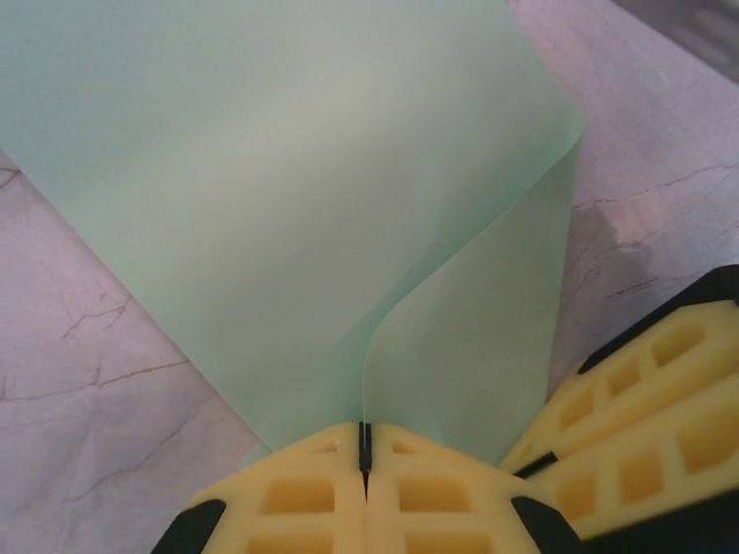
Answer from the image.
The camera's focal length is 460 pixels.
Query: Would you say the paper plane @ (289, 209) sits under 2 in away from the camera? Answer in JSON.
Result: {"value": false}
Query: What's the 3D distance the paper plane @ (289, 209) to point (166, 386)? Answer in inches. Answer in JSON.
Result: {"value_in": 1.6}
Query: What distance is there between point (372, 151) and point (244, 357)? Answer in inches. Answer in JSON.
Result: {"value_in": 1.9}
Query: Point (174, 508) to point (718, 202), how far? Answer in inches. Answer in JSON.
Result: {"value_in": 6.0}
Query: Looking at this photo, what's the depth of point (166, 386)? Answer in inches. Answer in JSON.
Result: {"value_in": 3.4}
